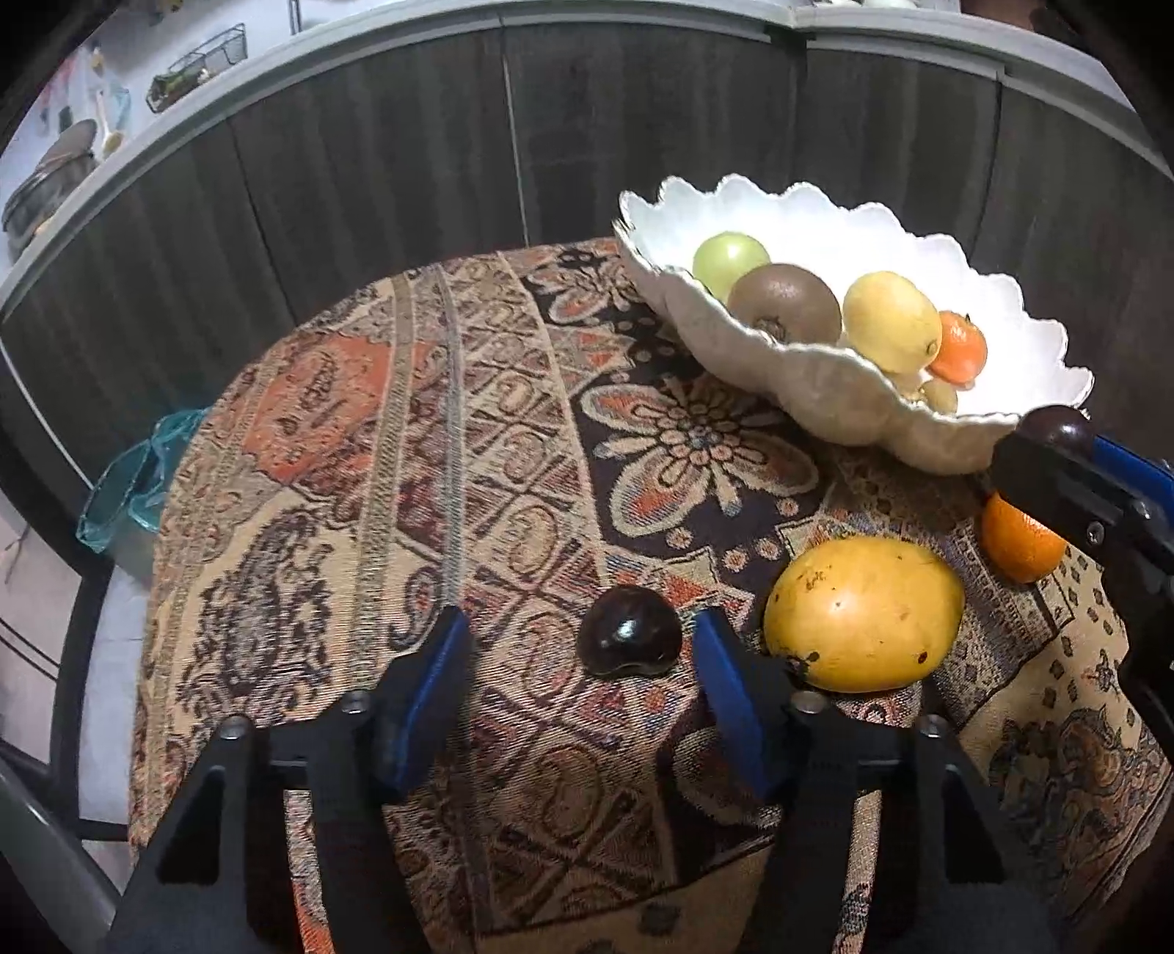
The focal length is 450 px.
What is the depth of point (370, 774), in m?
0.06
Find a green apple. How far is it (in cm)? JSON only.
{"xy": [723, 256], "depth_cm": 20.5}
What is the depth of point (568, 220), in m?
0.58
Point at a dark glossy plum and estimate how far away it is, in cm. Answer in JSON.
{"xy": [629, 634], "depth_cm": 11.2}
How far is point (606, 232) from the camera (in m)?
0.61
